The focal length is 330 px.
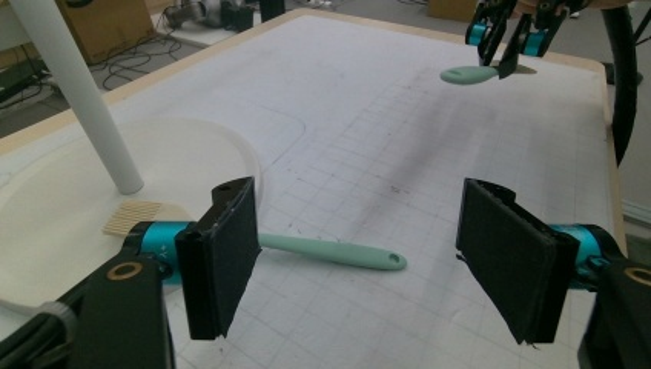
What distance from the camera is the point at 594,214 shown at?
268mm

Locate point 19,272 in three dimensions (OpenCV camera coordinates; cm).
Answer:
(-19.5, 5.7, 21.1)

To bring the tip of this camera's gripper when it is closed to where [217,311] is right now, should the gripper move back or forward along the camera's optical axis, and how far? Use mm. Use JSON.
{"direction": "back", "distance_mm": 41}

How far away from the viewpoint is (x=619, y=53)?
30.5 cm

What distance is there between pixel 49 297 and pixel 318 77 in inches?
14.11

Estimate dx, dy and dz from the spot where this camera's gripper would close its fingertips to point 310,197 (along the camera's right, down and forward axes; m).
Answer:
(-0.022, 0.004, 0.165)

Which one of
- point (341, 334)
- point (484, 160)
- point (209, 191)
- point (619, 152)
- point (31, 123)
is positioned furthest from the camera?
point (31, 123)

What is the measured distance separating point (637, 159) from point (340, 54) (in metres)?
1.50

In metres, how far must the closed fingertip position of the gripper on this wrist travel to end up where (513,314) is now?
0.06

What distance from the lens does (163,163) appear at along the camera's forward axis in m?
0.29

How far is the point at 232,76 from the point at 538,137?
374 mm

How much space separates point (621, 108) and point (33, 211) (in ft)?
1.75

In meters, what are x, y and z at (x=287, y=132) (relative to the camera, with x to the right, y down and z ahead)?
(-0.039, -0.053, 0.348)

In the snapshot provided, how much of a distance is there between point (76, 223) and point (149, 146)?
95mm

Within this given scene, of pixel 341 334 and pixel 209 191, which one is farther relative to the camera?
pixel 209 191

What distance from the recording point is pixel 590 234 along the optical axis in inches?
3.06

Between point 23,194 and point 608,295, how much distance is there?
35.1 cm

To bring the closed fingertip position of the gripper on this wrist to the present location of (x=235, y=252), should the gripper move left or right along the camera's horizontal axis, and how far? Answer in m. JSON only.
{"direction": "left", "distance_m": 0.032}

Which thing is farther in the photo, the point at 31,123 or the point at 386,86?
the point at 31,123

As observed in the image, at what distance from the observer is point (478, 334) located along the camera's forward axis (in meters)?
0.20

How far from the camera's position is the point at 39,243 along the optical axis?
227 mm

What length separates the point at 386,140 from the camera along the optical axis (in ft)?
1.11

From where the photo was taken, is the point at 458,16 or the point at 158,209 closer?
the point at 158,209

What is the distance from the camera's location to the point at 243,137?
1.118 feet

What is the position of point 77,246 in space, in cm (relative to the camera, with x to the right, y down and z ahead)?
(-16.9, 4.3, 22.5)

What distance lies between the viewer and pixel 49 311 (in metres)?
0.06

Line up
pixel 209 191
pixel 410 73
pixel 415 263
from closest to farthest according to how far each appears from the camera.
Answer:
pixel 415 263 < pixel 209 191 < pixel 410 73
